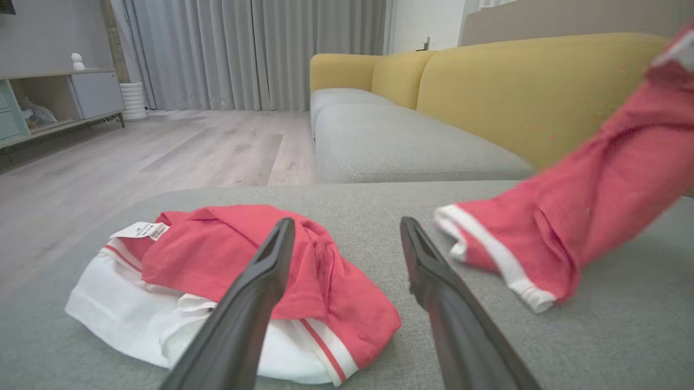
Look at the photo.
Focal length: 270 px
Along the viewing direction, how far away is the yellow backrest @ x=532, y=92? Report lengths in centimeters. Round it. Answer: 77 cm from the camera.
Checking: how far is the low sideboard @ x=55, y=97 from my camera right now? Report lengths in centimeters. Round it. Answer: Looks like 175 cm.
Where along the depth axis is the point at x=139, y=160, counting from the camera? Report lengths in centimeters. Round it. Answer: About 159 cm from the camera.
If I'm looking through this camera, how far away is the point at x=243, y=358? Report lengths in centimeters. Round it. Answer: Looks like 7 cm.
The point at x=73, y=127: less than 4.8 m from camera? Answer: Yes.
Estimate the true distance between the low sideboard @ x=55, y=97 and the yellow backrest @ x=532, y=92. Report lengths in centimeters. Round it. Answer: 284 cm or so.
